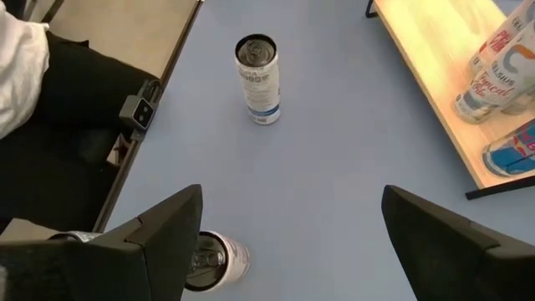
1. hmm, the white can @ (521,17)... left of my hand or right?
right
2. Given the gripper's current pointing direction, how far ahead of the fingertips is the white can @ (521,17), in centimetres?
23.8
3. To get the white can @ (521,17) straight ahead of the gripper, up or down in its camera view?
up
